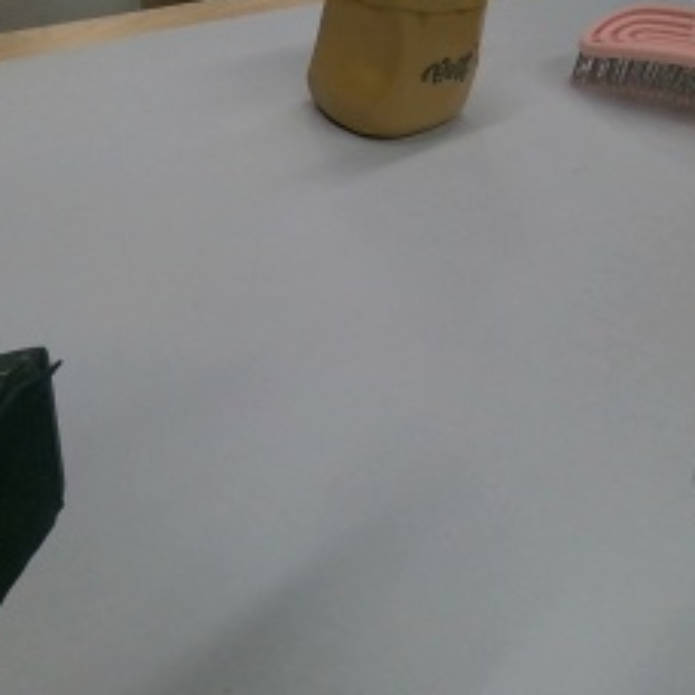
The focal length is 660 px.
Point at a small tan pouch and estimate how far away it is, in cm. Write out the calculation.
Position in the image: (400, 59)
Edge pixels: (322, 24), (476, 60)
Size in the image = √((476 - 322)² + (60 - 24)²) = 158 px
True size ≈ 7.5 cm
Distance = focal length × true size / size in the image = 660 × 7.5 / 158 = 31.3 cm
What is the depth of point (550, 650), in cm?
14.8
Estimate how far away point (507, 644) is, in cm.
14.9
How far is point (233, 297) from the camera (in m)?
0.229
